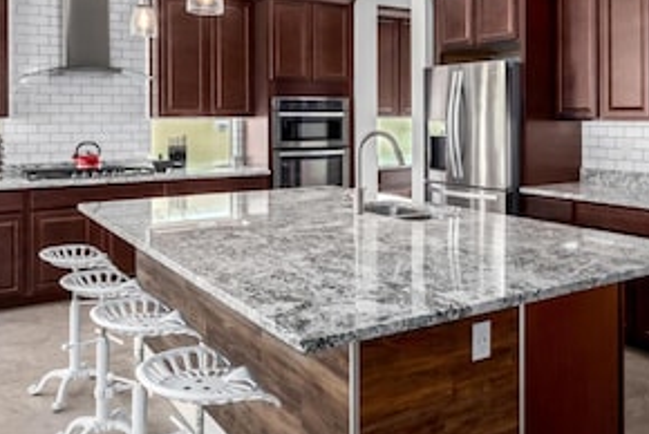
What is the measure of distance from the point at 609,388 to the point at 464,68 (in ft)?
9.28

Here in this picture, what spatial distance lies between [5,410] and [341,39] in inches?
160

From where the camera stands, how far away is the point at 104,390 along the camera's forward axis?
325 centimetres

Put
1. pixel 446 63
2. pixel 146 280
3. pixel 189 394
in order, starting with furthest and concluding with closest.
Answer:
pixel 446 63, pixel 146 280, pixel 189 394

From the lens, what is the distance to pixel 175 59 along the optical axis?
604 centimetres

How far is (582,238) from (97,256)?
94.1 inches

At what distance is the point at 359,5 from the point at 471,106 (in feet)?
7.30

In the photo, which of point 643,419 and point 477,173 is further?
point 477,173

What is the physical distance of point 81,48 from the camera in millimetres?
5786

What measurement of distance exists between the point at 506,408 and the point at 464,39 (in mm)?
3457

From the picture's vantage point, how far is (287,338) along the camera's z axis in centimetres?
161

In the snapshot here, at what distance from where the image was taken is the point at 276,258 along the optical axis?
96.2 inches

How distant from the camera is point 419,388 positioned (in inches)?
83.9

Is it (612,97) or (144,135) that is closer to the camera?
(612,97)

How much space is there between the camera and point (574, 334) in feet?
8.28

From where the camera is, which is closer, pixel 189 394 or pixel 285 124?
pixel 189 394

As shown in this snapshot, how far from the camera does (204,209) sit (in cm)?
373

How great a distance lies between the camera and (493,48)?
4.98 m

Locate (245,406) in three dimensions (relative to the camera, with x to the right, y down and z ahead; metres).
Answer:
(-0.28, 0.68, 2.80)

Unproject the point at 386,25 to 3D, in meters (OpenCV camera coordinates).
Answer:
(0.74, -2.30, 8.24)

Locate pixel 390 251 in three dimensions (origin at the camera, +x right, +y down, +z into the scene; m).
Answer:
(0.24, 0.11, 2.51)

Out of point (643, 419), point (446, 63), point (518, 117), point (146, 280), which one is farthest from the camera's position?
point (446, 63)

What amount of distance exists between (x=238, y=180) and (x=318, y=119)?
2.96 ft
